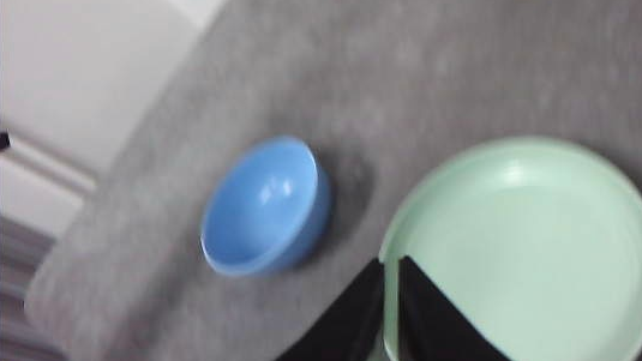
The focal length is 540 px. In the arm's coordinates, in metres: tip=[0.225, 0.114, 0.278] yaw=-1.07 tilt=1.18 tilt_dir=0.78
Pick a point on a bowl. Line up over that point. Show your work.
Bowl: at (265, 216)
Going straight down, the gripper lands: below the image
Offset right in the image ≈ -0.297 m
Offset up in the image ≈ 0.249 m
Image right, in the arm's axes = (cos(yaw), sin(yaw)) = (cos(-1.07), sin(-1.07)) = (0.480, -0.877)
Image up, in the arm's axes = (-sin(yaw), cos(yaw)) = (0.877, 0.480)
Move = offset right · image right + offset up · image up = -0.297 · (0.480, -0.877) + 0.249 · (0.877, 0.480) = (0.076, 0.380) m
New position = tip + move = (0.225, 0.114) + (0.076, 0.380) = (0.301, 0.494) m
Length of the move = √(0.076² + 0.380²) = 0.388 m
Lined up already (within 0.02 m)? 0.388 ≥ 0.02, so no
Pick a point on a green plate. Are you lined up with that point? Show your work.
Green plate: at (529, 230)
Going straight down, the gripper lands: below the image
Offset right in the image ≈ -0.038 m
Offset up in the image ≈ 0.155 m
Image right, in the arm's axes = (cos(yaw), sin(yaw)) = (cos(-1.07), sin(-1.07)) = (0.480, -0.877)
Image up, in the arm's axes = (-sin(yaw), cos(yaw)) = (0.877, 0.480)
Move = offset right · image right + offset up · image up = -0.038 · (0.480, -0.877) + 0.155 · (0.877, 0.480) = (0.118, 0.108) m
New position = tip + move = (0.225, 0.114) + (0.118, 0.108) = (0.343, 0.222) m
Length of the move = √(0.118² + 0.108²) = 0.160 m
Lined up (within 0.02 m)? 0.160 ≥ 0.02, so no
